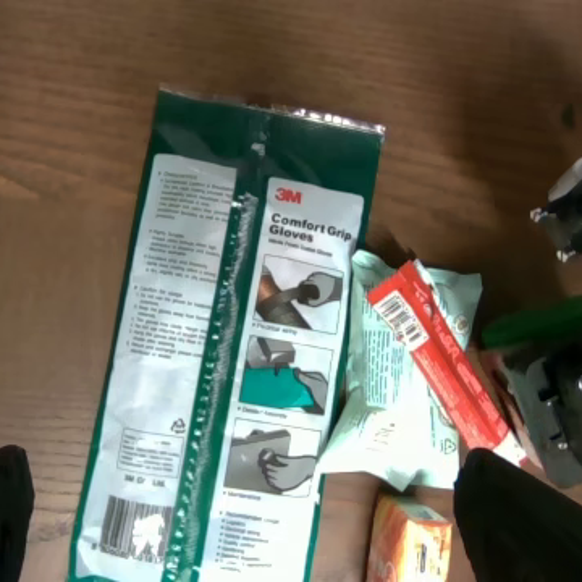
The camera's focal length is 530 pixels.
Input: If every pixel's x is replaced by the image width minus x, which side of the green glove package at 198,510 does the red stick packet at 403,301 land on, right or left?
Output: left
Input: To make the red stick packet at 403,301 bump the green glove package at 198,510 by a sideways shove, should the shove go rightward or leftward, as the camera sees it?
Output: leftward
